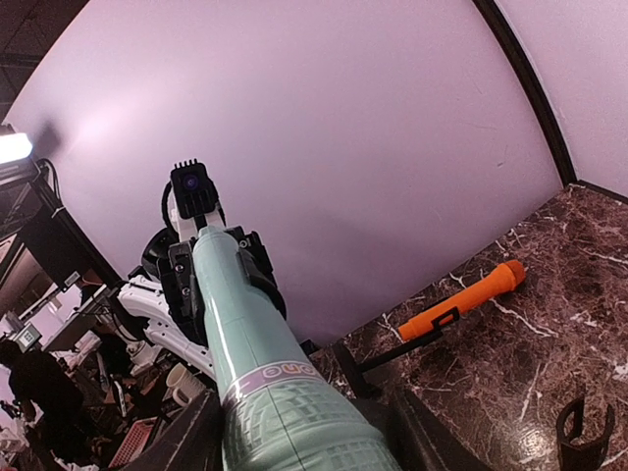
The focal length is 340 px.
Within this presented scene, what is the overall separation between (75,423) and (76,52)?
3.047m

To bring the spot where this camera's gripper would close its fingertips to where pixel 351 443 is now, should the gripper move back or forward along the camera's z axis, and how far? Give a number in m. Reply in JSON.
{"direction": "back", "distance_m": 0.023}

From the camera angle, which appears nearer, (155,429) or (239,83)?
(239,83)

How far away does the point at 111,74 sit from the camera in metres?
0.563

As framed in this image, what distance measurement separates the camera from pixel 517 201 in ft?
2.086

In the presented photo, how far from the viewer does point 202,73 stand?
0.568 metres

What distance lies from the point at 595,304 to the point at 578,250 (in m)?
0.124

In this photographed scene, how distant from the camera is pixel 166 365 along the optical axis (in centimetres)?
120.7

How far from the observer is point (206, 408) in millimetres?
82

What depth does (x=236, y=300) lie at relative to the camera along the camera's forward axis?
144 millimetres

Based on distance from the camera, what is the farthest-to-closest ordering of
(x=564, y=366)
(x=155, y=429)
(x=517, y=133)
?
(x=155, y=429) → (x=517, y=133) → (x=564, y=366)

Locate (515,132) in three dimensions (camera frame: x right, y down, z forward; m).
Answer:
(0.442, -0.217, 0.587)

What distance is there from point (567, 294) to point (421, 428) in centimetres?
48.7

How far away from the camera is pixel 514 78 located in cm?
54.8

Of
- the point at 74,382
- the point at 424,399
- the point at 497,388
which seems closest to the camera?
the point at 497,388

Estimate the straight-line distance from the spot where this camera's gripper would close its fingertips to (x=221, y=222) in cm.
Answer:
25.0

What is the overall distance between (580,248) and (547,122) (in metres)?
0.294

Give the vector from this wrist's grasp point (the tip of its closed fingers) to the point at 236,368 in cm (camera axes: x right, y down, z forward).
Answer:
(-2.4, -0.6, 1.5)

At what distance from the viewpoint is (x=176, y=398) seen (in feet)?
2.584

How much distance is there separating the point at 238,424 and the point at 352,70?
1.992 feet

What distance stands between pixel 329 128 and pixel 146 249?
1.303ft

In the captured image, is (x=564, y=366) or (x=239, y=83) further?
(x=239, y=83)

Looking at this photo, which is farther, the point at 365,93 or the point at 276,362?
the point at 365,93

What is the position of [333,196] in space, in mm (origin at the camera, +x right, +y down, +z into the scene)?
(55, -77, 647)

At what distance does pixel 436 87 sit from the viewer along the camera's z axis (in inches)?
22.33

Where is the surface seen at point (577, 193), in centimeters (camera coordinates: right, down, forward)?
(55.2, -8.6, 52.2)

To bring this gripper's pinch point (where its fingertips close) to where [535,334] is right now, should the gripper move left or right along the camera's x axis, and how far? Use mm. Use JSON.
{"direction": "right", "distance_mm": 327}
